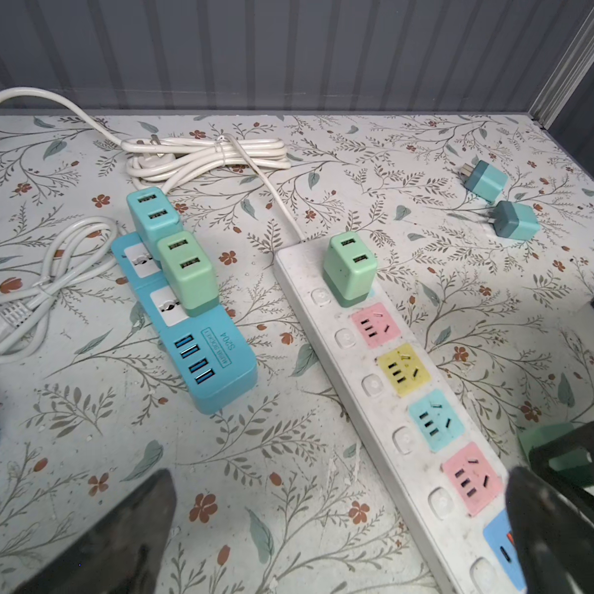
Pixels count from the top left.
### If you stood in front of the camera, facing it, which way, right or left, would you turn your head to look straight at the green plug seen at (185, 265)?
Right.

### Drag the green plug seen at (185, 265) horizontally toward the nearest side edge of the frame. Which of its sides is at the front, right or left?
Left.

